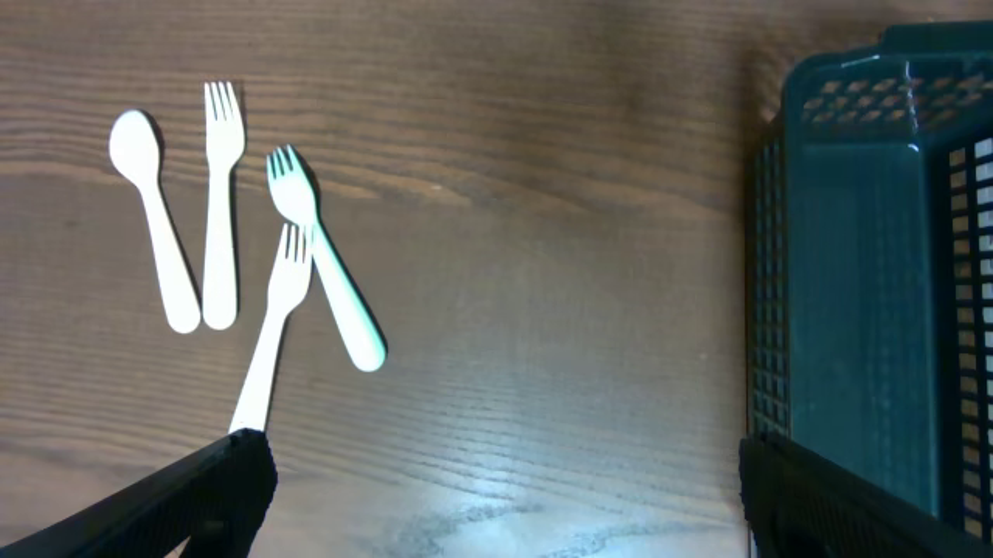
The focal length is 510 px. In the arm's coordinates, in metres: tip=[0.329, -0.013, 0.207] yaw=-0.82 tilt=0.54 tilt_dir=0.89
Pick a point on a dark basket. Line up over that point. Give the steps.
Dark basket: pixel (871, 211)
Where the gripper would land: (526, 364)
Offset right in the picture ~ 0.202 m
Offset up in the picture ~ 0.093 m
Picture right, in the arm's axes = (cos(yaw), sin(yaw)) = (cos(-0.82), sin(-0.82)) = (0.682, -0.731)
Picture up, in the arm's axes = (-sin(yaw), cos(yaw)) = (0.731, 0.682)
Move = offset right * picture right + offset up * picture up = 0.202 * (0.682, -0.731) + 0.093 * (0.731, 0.682) = (0.206, -0.084) m
Goal = tip + move = (0.329, -0.013) + (0.206, -0.084) = (0.535, -0.097) m
Length of the move = sqrt(0.206**2 + (-0.084)**2) = 0.222 m
Lined up before moving (within 0.02 m)? 0.222 >= 0.02, so no
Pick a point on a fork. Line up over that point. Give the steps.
Fork: pixel (225, 129)
Where the gripper would land: (526, 364)
Offset right in the picture ~ -0.206 m
Offset up in the picture ~ 0.154 m
Picture right, in the arm's axes = (cos(yaw), sin(yaw)) = (cos(-0.82), sin(-0.82)) = (0.682, -0.731)
Picture up, in the arm's axes = (-sin(yaw), cos(yaw)) = (0.731, 0.682)
Move = offset right * picture right + offset up * picture up = -0.206 * (0.682, -0.731) + 0.154 * (0.731, 0.682) = (-0.028, 0.256) m
Goal = tip + move = (0.329, -0.013) + (-0.028, 0.256) = (0.301, 0.243) m
Length of the move = sqrt((-0.028)**2 + 0.256**2) = 0.258 m
Lined up before moving (within 0.02 m)? 0.258 >= 0.02, so no
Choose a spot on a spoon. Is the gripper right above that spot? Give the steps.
Spoon: pixel (132, 134)
Where the gripper would land: (526, 364)
Offset right in the picture ~ -0.274 m
Offset up in the picture ~ 0.152 m
Picture right, in the arm's axes = (cos(yaw), sin(yaw)) = (cos(-0.82), sin(-0.82)) = (0.682, -0.731)
Picture up, in the arm's axes = (-sin(yaw), cos(yaw)) = (0.731, 0.682)
Move = offset right * picture right + offset up * picture up = -0.274 * (0.682, -0.731) + 0.152 * (0.731, 0.682) = (-0.076, 0.304) m
Goal = tip + move = (0.329, -0.013) + (-0.076, 0.304) = (0.253, 0.291) m
Length of the move = sqrt((-0.076)**2 + 0.304**2) = 0.313 m
Lined up (within 0.02 m)? 0.313 >= 0.02, so no
